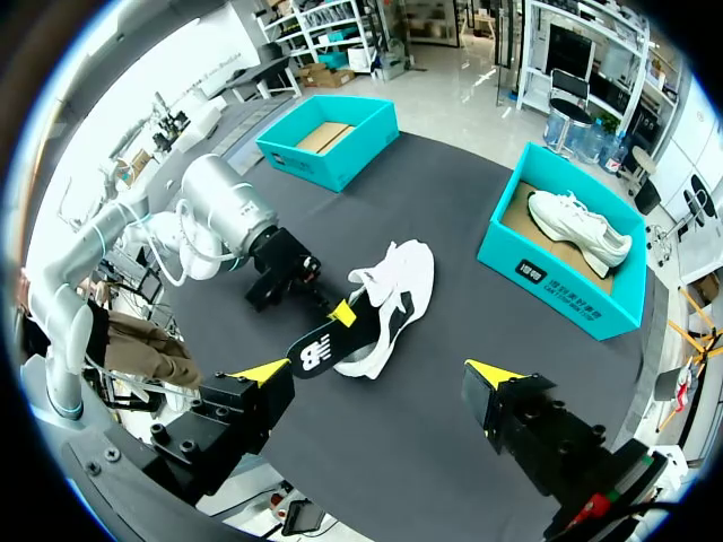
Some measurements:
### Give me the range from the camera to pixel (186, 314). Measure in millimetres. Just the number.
590

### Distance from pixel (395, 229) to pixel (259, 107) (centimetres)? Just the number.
145.3

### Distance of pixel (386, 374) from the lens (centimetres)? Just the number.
42.8

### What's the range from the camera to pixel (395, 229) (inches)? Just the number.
21.3

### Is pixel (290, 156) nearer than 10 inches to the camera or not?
no

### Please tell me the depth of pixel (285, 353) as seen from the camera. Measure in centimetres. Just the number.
48.1

